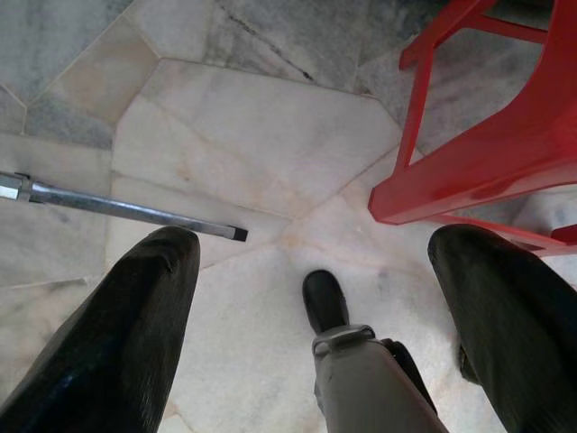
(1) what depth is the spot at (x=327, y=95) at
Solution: 66.8 cm
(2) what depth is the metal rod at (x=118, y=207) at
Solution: 47.5 cm
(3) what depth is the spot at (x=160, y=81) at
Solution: 67.1 cm
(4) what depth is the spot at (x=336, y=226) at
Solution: 65.9 cm
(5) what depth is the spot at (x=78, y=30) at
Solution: 67.6 cm
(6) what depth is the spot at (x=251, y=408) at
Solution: 63.9 cm
